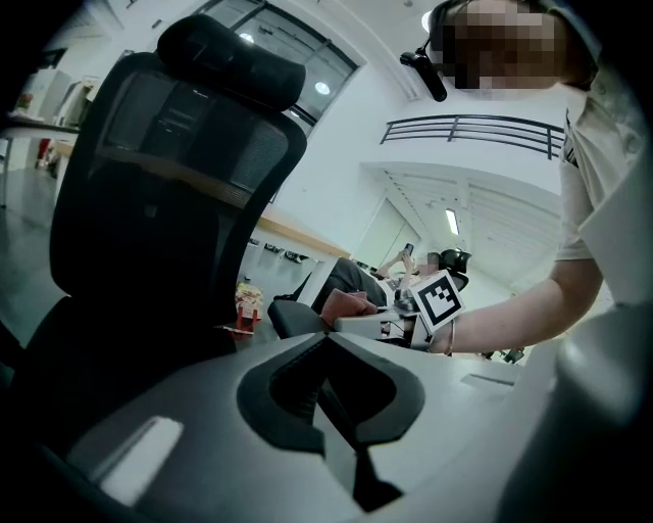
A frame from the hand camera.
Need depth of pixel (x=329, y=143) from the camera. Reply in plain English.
Pixel (x=329, y=143) is at a depth of 2.46m.
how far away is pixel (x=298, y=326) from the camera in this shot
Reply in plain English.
Relative to the camera, pixel (x=298, y=326) sits at a depth of 0.21m.
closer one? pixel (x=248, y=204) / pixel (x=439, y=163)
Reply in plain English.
Depth-wise, of pixel (x=248, y=204) and pixel (x=439, y=163), the nearer is pixel (x=248, y=204).
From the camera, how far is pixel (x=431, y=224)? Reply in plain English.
The distance between the lens and pixel (x=431, y=224) is 4.49m.
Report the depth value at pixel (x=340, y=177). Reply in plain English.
Along the camera's viewing axis, pixel (x=340, y=177) is 2.87m out.
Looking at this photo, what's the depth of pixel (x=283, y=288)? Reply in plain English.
Pixel (x=283, y=288) lies at roughly 1.65m from the camera.
